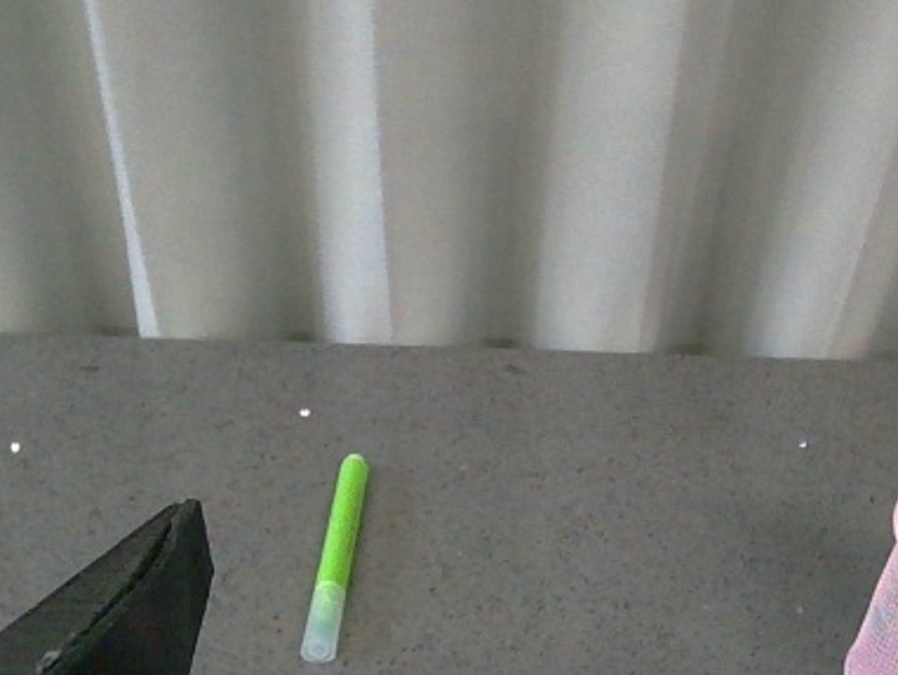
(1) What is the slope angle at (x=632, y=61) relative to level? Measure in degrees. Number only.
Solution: 88
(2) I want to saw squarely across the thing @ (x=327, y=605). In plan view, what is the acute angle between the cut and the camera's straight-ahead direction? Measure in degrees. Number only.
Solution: 87
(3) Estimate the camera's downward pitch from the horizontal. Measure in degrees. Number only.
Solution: 31
